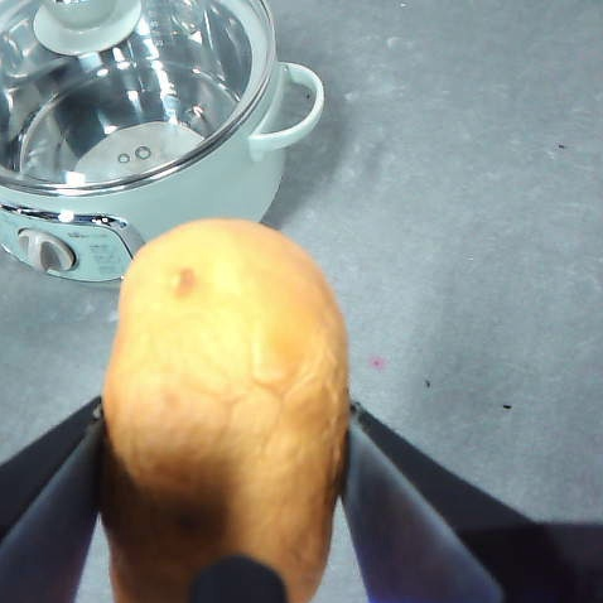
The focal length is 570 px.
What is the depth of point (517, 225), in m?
0.456
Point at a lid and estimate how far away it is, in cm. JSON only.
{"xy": [42, 120], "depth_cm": 46.1}
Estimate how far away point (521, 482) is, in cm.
36.7
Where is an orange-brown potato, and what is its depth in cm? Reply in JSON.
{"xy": [227, 403], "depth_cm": 9.5}
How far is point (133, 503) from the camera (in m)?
0.100
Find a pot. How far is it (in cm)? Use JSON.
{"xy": [101, 129], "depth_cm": 49.9}
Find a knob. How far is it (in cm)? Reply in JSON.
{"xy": [46, 251], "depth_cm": 37.6}
